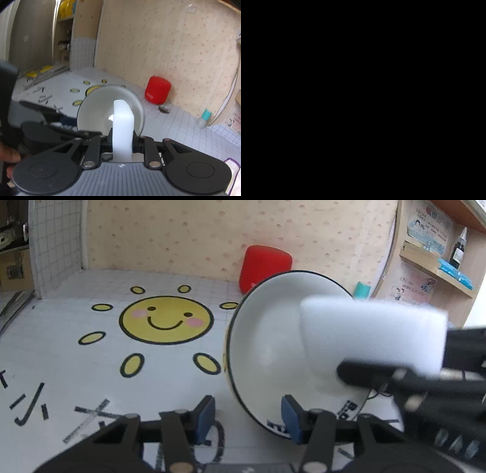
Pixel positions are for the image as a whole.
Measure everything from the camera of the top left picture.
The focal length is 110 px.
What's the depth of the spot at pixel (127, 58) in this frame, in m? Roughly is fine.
0.44 m
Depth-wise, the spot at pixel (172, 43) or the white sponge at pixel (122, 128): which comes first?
The white sponge at pixel (122, 128)
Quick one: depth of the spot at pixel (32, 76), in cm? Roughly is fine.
36 cm
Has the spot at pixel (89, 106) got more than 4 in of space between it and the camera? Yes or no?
Yes
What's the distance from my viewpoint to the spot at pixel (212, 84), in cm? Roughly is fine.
27 cm
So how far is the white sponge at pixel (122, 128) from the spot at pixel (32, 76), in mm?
498 mm
